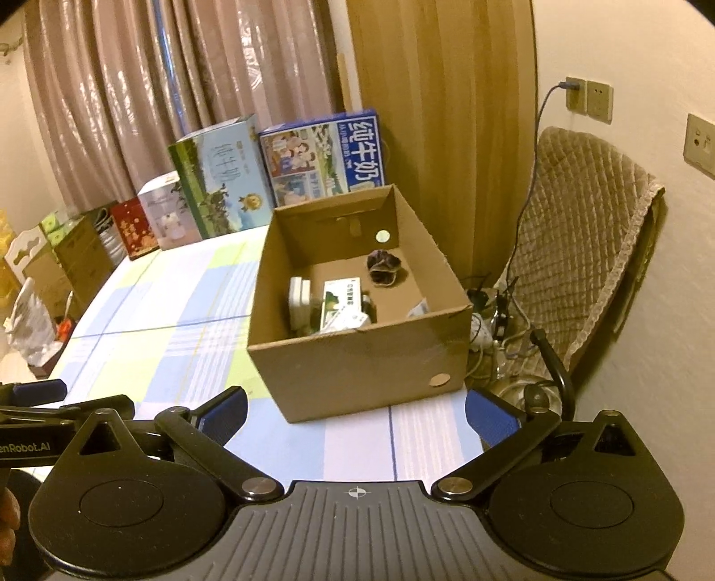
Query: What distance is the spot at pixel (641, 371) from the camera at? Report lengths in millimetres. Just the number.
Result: 544
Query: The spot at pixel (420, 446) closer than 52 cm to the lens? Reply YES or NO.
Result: YES.
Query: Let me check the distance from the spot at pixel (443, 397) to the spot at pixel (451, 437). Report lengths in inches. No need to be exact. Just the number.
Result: 2
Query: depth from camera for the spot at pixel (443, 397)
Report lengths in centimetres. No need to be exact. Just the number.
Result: 38
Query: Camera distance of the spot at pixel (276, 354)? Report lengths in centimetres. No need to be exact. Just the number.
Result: 30
